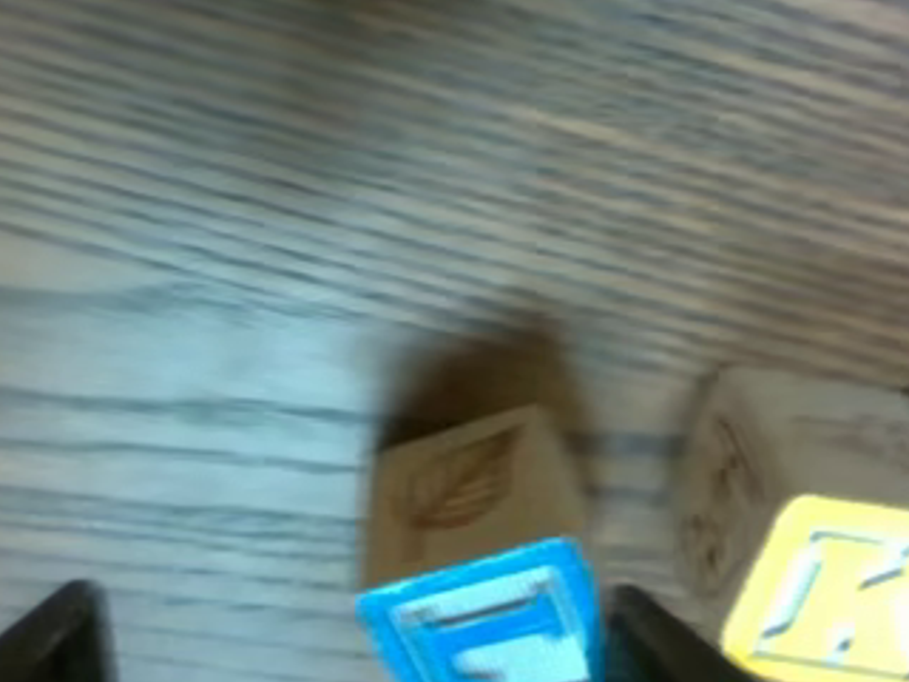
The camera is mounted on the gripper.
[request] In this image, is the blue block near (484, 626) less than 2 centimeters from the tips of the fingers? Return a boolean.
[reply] false
